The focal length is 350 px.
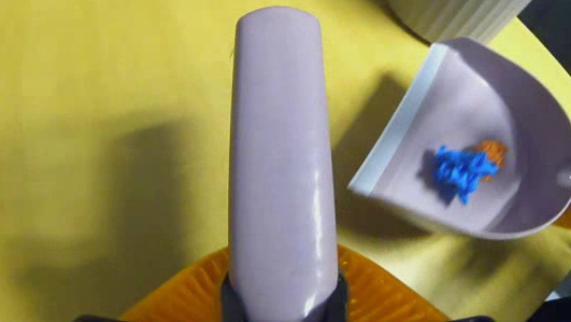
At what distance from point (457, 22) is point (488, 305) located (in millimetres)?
401

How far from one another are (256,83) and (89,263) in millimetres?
231

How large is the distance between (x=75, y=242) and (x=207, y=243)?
0.370 feet

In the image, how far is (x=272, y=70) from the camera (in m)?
0.129

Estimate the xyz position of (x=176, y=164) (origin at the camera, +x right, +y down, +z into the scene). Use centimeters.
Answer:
(-9.6, 0.6, 29.7)

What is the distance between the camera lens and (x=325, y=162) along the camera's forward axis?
0.125 metres

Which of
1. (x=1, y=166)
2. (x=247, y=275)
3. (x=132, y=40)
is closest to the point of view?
(x=247, y=275)

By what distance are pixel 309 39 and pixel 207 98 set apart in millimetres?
215

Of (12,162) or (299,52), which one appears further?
(12,162)

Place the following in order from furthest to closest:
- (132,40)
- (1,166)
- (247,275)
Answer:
1. (132,40)
2. (1,166)
3. (247,275)

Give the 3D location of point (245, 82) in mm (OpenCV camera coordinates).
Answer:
(-15, -34, 129)

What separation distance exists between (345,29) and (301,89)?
0.345 metres

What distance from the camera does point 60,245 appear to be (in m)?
0.239

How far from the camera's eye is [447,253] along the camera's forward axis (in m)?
0.323

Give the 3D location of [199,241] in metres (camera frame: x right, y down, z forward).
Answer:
(-0.070, 0.079, 0.276)

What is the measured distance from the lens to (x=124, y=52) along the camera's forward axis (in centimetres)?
32.7

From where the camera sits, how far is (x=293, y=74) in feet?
0.421

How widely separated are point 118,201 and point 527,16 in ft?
3.610

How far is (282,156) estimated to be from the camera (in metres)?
0.122

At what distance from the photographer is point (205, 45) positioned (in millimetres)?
356

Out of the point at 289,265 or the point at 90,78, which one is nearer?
the point at 289,265

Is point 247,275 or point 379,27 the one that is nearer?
point 247,275

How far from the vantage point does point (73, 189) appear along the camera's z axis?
0.261 m
